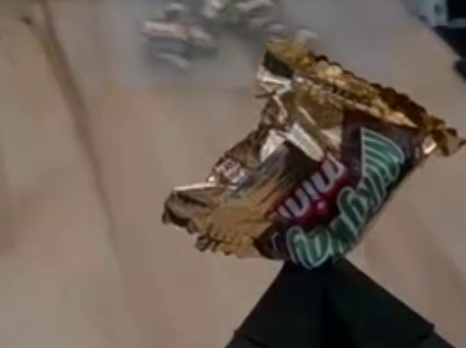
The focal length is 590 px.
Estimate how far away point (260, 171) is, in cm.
10.1
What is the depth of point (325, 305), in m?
0.085
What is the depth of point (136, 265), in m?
0.304
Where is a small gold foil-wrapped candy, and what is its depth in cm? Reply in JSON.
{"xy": [307, 173], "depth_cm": 9.9}
